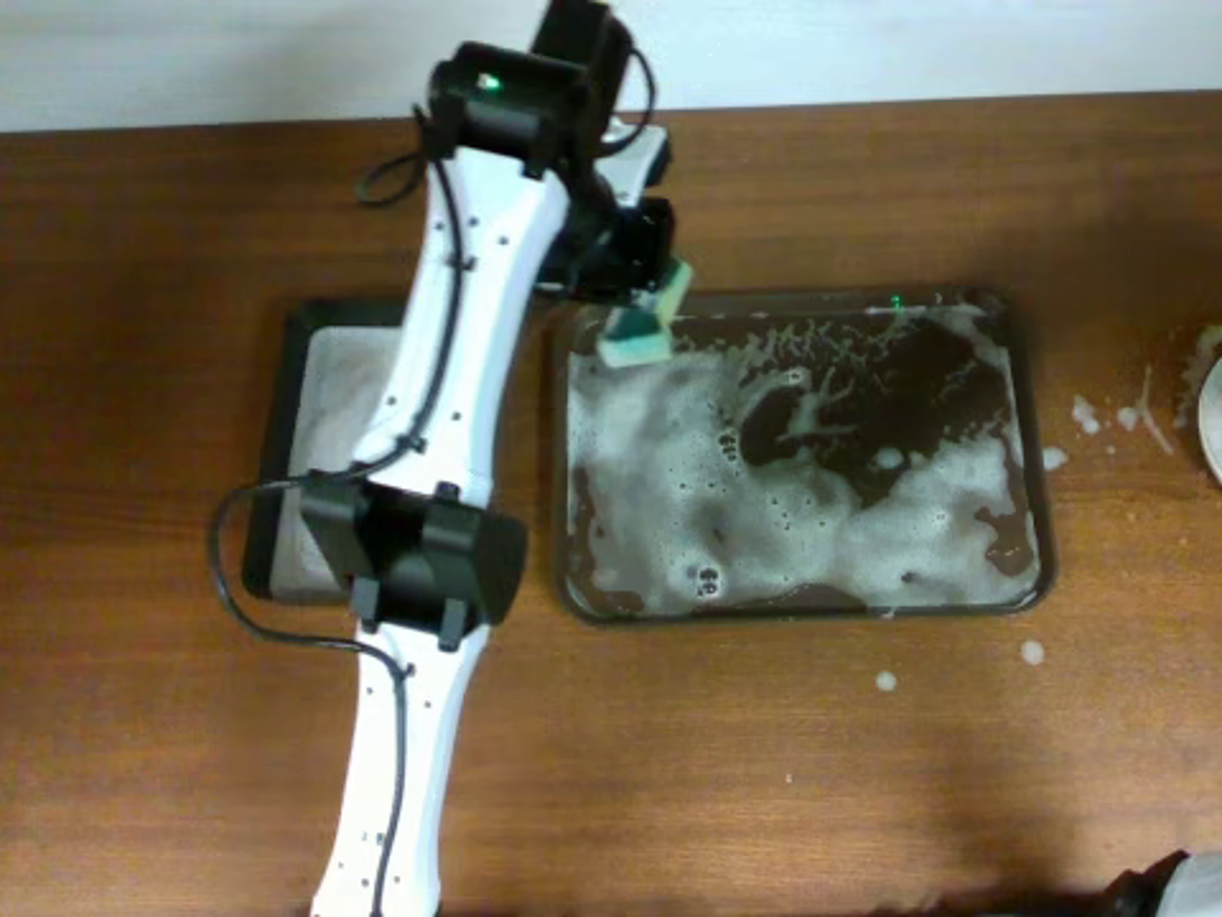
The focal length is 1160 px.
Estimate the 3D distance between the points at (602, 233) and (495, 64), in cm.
14.5
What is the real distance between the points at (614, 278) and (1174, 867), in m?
0.504
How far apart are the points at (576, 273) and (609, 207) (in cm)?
6.0
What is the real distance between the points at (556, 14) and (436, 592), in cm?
33.8
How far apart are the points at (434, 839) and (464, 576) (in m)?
0.204
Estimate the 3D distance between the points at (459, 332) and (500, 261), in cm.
4.2
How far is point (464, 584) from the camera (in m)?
0.601
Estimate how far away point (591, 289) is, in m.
0.772
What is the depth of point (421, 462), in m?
0.578
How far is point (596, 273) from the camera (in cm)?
75.9
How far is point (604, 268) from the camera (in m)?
0.756
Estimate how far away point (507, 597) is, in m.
0.654
